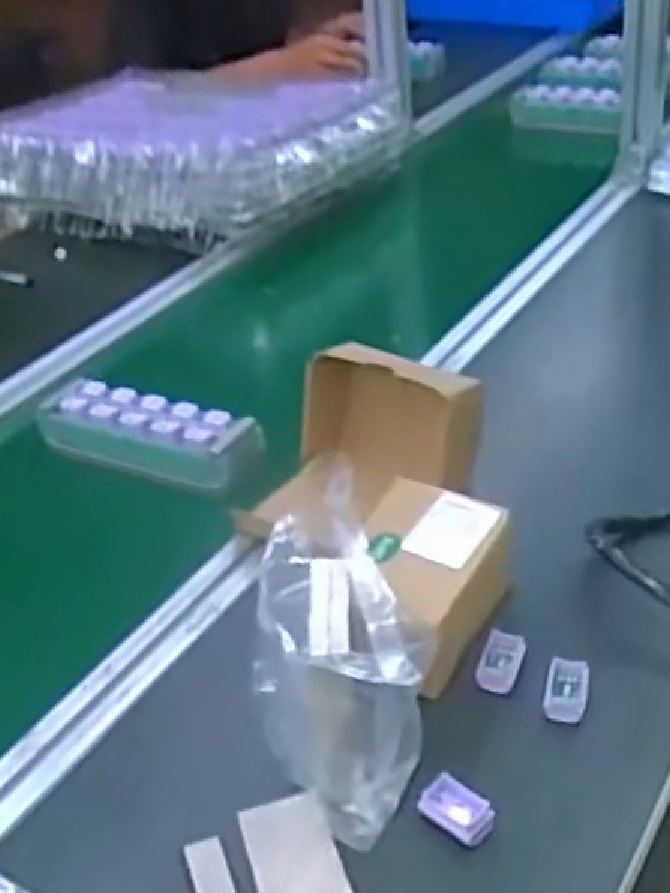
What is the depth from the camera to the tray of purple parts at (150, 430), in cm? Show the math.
Edges: (40, 406), (260, 464)
Actual size across the line of sight ≈ 19.0 cm
Size in pixels = √((260 - 40)² + (464 - 406)²) = 228 px
Focal length ≈ 1090 px
Depth = focal length · actual size / size in pixels = 1090 · 19.0 / 228 = 90.8 cm
